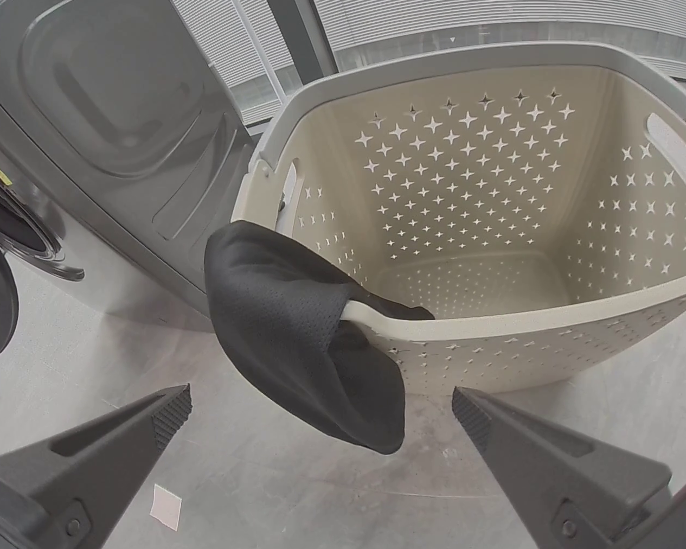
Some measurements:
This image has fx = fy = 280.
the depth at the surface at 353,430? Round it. The depth is 16 centimeters.
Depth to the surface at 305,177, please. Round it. About 28 centimeters.
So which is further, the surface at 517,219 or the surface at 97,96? The surface at 517,219 is more distant.
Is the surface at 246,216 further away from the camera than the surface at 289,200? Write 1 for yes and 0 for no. 0
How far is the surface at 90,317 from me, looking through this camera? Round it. Estimated at 71 centimeters.
